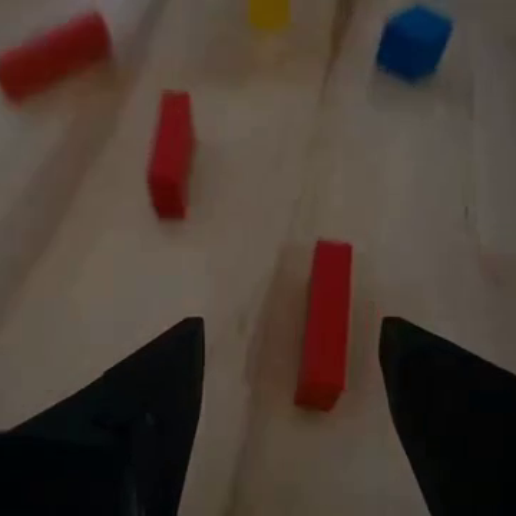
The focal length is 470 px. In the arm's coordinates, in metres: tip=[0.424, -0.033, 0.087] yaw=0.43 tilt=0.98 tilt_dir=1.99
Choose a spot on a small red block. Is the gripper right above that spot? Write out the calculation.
Small red block: at (323, 371)
Going straight down, the gripper lands at: (275, 441)
Gap right in the picture ≈ 0.016 m
Gap up in the picture ≈ 0.016 m
Picture right, in the arm's axes = (cos(yaw), sin(yaw)) = (cos(0.43), sin(0.43)) = (0.909, 0.417)
Picture up, in the arm's axes = (-sin(yaw), cos(yaw)) = (-0.417, 0.909)
Move = gap right × picture right + gap up × picture up = 0.016 × (0.909, 0.417) + 0.016 × (-0.417, 0.909) = (0.008, 0.021) m
Target = tip + move = (0.424, -0.033) + (0.008, 0.021) = (0.432, -0.012) m
Distance to move = √(0.008² + 0.021²) = 0.022 m
Lined up (within 0.02 m)? 0.022 ≥ 0.02, so no
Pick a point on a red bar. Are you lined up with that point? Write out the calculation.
Red bar: at (29, 69)
Going straight down, the gripper lands at: (275, 441)
Gap right in the picture ≈ -0.144 m
Gap up in the picture ≈ 0.205 m
Picture right, in the arm's axes = (cos(yaw), sin(yaw)) = (cos(0.43), sin(0.43)) = (0.909, 0.417)
Picture up, in the arm's axes = (-sin(yaw), cos(yaw)) = (-0.417, 0.909)
Move = gap right × picture right + gap up × picture up = -0.144 × (0.909, 0.417) + 0.205 × (-0.417, 0.909) = (-0.216, 0.126) m
Target = tip + move = (0.424, -0.033) + (-0.216, 0.126) = (0.208, 0.093) m
Distance to move = √((-0.216)² + 0.126²) = 0.250 m
Lined up (within 0.02 m)? 0.250 ≥ 0.02, so no
